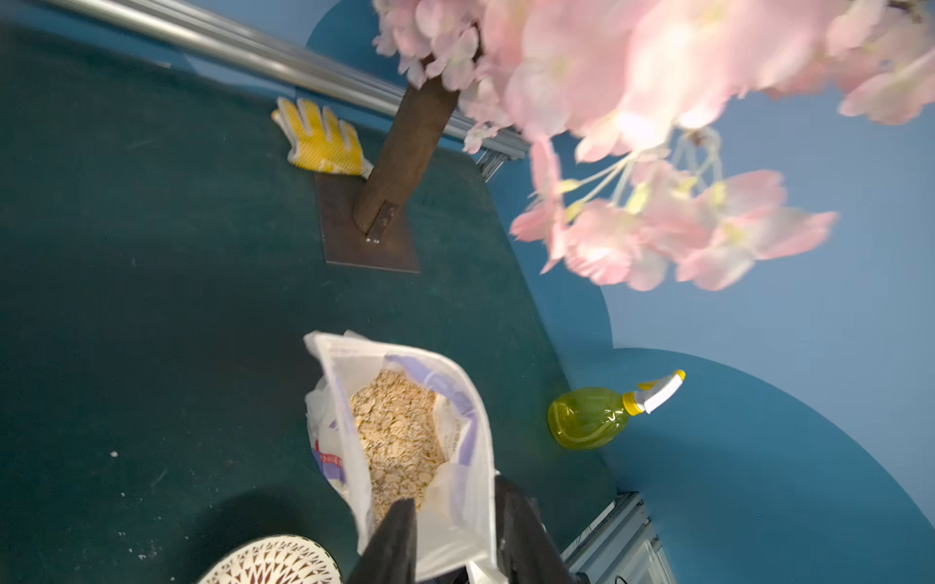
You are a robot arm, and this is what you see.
TCP to the cream lattice bowl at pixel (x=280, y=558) along tool axis: 3.3 inches
up/down move to align with the cream lattice bowl (tool frame): down 7.2 inches
L/R of the cream lattice bowl w.r.t. gripper: left
